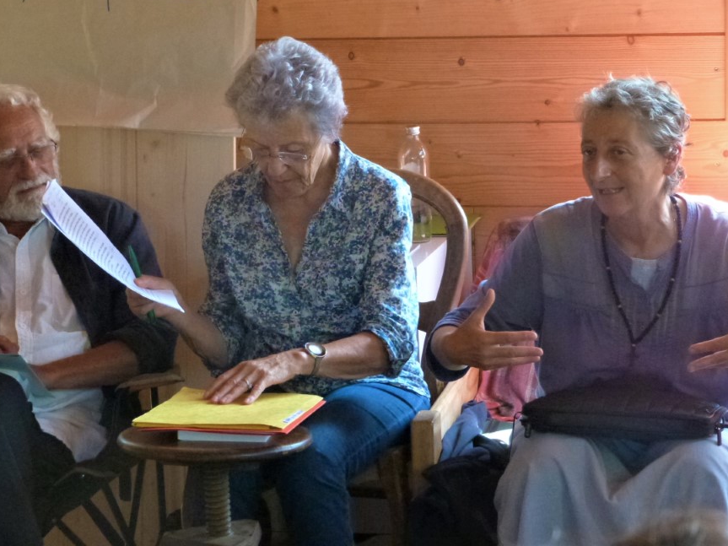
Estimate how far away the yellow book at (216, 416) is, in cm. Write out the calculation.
Endpoints: (132, 424), (325, 402)
Real span: about 31.3 cm
Span in the image = sqrt((325 - 132)^2 + (424 - 402)^2) = 194 px
Focal length: about 2470 px
Distance from the camera = focal length * real span / span in the image = 2470 * 31.3 / 194 = 398.5 cm
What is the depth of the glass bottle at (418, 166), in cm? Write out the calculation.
Endpoints: (408, 127), (423, 241)
Real span: about 23.0 cm
Span in the image = sqrt((423 - 408)^2 + (241 - 127)^2) = 115 px
Distance from the camera = focal length * real span / span in the image = 2470 * 23.0 / 115 = 494.0 cm
